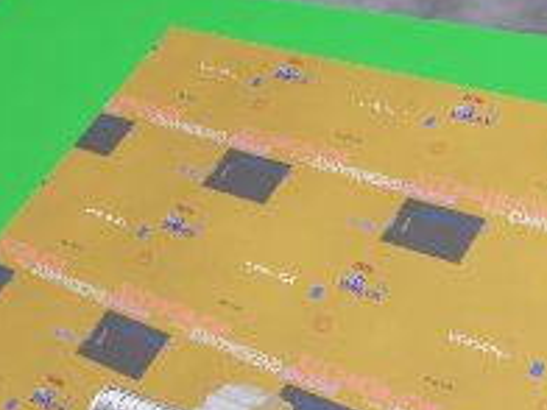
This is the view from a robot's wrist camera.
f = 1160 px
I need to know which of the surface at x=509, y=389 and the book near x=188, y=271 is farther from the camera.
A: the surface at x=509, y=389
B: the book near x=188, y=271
B
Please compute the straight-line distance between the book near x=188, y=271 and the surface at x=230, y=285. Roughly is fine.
13 mm
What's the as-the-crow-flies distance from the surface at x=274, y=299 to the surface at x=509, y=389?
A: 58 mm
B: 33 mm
A
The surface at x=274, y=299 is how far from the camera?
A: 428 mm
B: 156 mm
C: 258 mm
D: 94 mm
C
